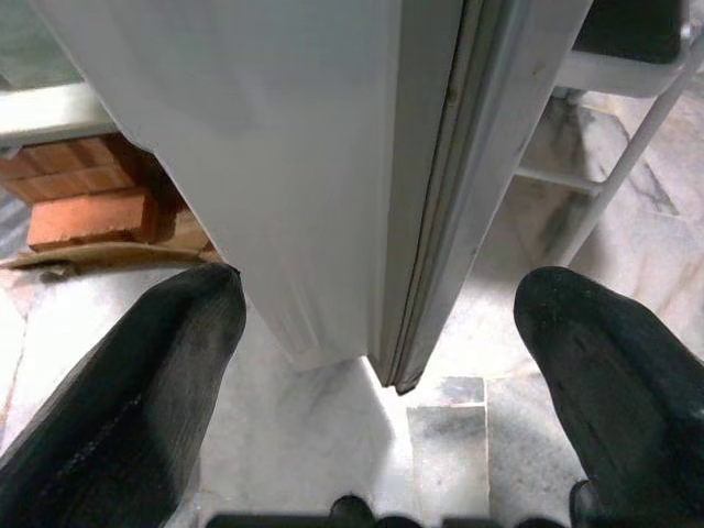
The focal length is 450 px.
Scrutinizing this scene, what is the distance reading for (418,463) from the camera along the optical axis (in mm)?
675

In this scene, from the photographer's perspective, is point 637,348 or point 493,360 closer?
point 637,348

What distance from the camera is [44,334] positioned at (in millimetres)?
788

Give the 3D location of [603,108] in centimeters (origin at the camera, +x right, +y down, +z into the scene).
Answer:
(54.0, -33.5, 96.1)

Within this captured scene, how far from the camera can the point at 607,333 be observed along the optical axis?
2.81 inches

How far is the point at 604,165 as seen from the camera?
89.7cm

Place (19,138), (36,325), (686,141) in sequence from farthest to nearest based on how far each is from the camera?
(686,141) → (36,325) → (19,138)

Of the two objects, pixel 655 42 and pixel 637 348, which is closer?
pixel 637 348

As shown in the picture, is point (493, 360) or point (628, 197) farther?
point (628, 197)

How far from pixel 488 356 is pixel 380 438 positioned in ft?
0.74

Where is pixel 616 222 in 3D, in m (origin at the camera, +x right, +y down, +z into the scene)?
(0.507, -0.077, 0.858)

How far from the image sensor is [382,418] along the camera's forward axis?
0.70 m

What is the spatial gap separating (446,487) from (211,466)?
356mm

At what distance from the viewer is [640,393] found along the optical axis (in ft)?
0.21

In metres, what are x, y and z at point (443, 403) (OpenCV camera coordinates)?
(0.143, 0.226, 0.713)

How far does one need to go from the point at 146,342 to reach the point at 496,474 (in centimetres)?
71.8

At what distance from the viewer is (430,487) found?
2.165 feet

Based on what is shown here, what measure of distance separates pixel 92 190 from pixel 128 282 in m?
0.18

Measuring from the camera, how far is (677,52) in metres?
0.48

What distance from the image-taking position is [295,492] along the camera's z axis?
2.167ft

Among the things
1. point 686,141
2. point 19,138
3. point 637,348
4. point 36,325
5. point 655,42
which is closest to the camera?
point 637,348

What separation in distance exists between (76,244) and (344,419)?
0.58 metres

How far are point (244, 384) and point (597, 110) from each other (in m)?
0.91
